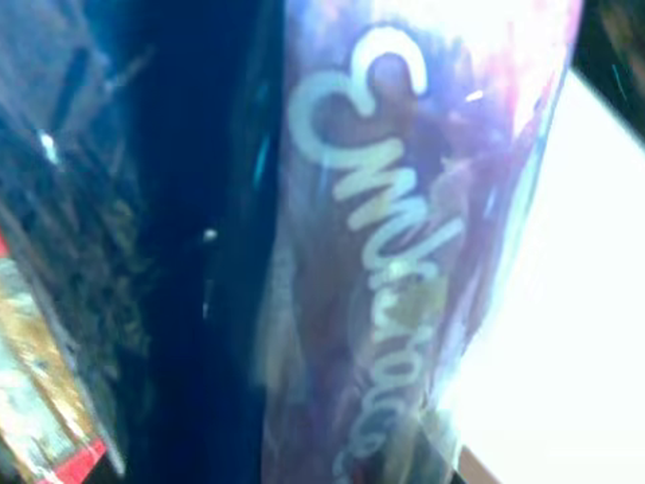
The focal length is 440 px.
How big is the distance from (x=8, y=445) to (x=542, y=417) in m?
0.570

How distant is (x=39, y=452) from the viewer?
0.334 meters

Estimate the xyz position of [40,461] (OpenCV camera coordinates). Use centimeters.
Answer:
(-23.0, 18.0, 33.6)

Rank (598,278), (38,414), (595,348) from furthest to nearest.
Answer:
(595,348)
(598,278)
(38,414)

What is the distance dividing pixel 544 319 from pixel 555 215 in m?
0.118

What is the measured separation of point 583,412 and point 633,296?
0.557 feet

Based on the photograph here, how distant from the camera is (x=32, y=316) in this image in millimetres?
369

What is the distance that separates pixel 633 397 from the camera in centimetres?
47.1

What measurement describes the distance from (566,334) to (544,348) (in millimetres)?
35

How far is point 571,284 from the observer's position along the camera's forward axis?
433 millimetres

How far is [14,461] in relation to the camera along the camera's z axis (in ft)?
1.110

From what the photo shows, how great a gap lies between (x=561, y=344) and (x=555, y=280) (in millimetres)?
81

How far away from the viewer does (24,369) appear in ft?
1.148

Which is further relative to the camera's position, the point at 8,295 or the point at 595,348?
the point at 595,348

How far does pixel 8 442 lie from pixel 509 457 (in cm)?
60.3

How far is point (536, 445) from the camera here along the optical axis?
0.584 meters

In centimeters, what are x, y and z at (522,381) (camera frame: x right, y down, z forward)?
(23.6, 16.5, 53.8)

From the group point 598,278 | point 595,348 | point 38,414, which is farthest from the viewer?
point 595,348

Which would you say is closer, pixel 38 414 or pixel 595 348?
pixel 38 414

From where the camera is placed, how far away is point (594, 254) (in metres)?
0.422

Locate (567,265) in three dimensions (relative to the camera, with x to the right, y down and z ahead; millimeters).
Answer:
(232, 22, 433)

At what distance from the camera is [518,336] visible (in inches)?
19.80
